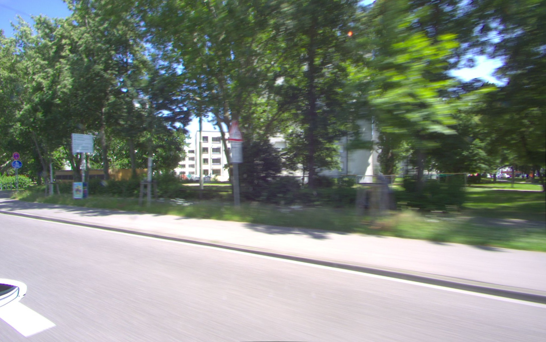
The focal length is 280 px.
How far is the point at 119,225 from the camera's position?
342 inches

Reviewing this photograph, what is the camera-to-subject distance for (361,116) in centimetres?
782

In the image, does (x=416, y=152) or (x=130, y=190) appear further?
(x=130, y=190)

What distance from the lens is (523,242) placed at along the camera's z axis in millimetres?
5867

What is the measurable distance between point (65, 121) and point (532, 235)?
2343 centimetres

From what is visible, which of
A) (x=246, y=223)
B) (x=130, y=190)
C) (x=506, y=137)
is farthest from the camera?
(x=506, y=137)

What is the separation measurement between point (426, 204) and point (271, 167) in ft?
23.3

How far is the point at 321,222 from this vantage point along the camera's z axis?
7.91 m

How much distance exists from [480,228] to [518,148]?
2447 cm

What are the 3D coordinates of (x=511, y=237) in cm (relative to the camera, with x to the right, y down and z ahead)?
(512, 126, 601)

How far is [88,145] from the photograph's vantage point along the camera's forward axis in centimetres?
1613

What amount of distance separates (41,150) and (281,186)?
30.0 metres

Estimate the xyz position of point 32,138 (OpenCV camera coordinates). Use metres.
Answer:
(-26.48, -4.01, 30.74)

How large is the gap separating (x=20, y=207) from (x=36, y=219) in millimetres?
4554

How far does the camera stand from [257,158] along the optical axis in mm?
14343

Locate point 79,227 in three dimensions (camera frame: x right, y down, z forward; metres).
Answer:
(-6.23, 1.58, 8.97)

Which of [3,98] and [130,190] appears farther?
[3,98]

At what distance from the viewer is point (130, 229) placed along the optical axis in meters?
8.06

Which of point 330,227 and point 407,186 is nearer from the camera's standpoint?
point 330,227

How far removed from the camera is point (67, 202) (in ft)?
50.6

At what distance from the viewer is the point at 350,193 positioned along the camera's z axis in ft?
39.4

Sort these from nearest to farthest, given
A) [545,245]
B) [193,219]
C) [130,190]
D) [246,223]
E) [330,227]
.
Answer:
1. [545,245]
2. [330,227]
3. [246,223]
4. [193,219]
5. [130,190]

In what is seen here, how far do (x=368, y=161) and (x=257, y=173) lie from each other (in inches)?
1453
